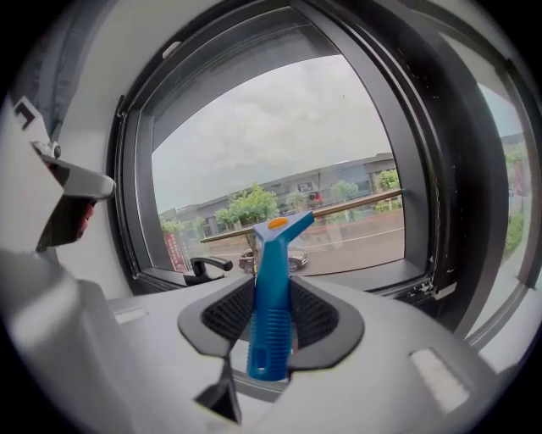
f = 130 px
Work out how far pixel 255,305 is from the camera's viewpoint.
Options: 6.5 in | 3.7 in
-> 3.7 in
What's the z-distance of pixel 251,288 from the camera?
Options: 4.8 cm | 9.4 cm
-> 9.4 cm
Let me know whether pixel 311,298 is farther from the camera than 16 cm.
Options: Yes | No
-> No
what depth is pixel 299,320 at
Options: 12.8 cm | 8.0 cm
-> 8.0 cm
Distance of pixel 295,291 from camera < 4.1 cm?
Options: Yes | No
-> No
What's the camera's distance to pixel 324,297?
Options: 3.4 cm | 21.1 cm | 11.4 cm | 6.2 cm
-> 6.2 cm
